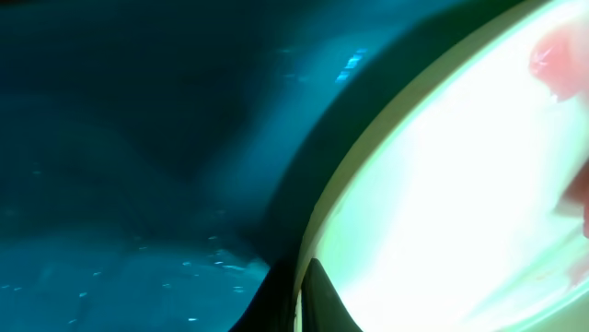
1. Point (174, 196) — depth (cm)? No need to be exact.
Around 8 cm
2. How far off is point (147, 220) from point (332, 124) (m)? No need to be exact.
Around 0.06 m
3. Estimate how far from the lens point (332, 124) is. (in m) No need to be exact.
Around 0.07 m
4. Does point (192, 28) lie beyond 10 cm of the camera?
No
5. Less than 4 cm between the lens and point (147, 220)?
No
